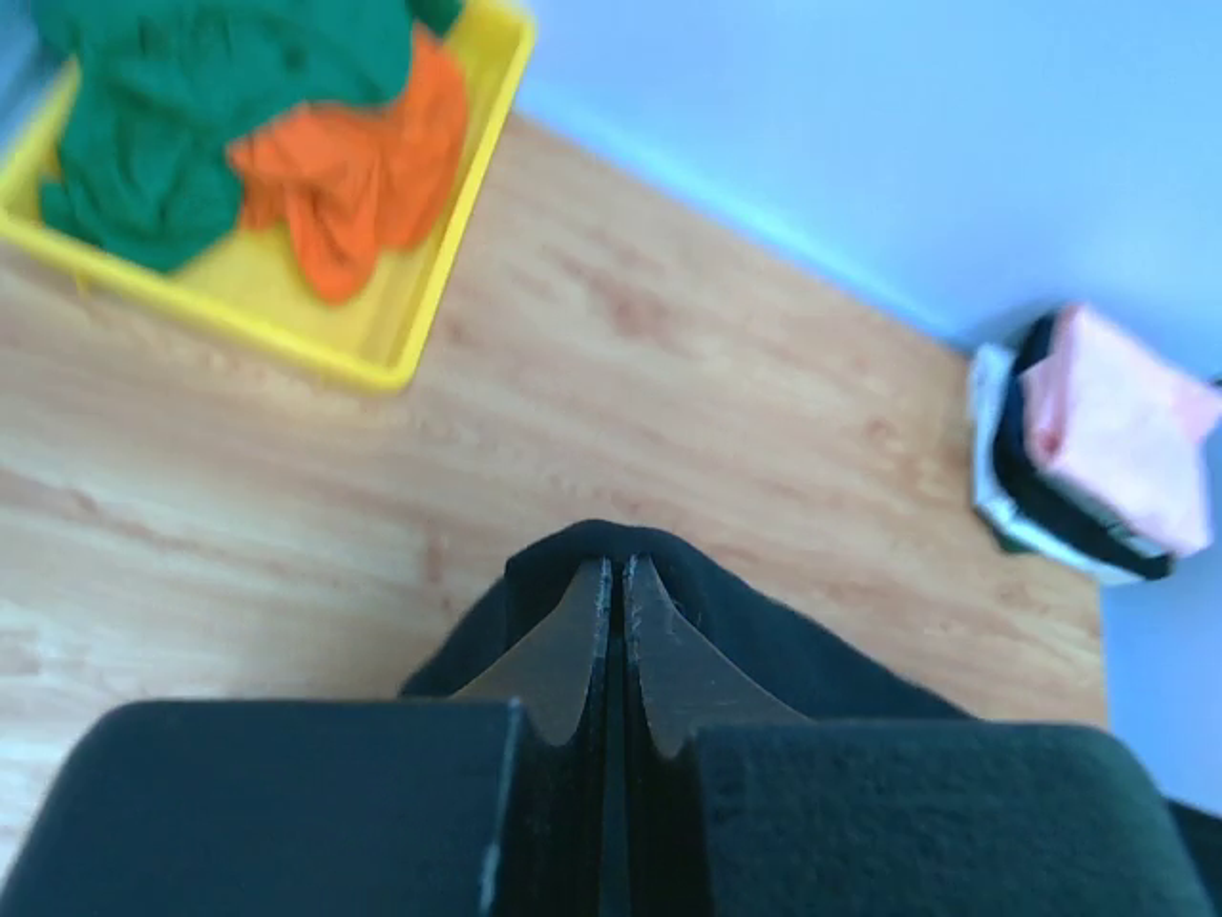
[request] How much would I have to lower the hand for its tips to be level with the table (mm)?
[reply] roughly 388mm
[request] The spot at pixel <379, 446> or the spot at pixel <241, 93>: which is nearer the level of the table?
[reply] the spot at pixel <379, 446>
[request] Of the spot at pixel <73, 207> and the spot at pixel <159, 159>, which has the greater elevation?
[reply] the spot at pixel <159, 159>
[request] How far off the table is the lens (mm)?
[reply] roughly 519mm
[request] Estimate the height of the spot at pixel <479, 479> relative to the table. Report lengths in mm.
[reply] roughly 0mm
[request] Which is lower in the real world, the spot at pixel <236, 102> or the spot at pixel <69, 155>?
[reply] the spot at pixel <69, 155>
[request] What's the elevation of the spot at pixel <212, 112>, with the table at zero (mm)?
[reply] roughly 72mm
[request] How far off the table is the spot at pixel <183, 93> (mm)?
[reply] roughly 76mm
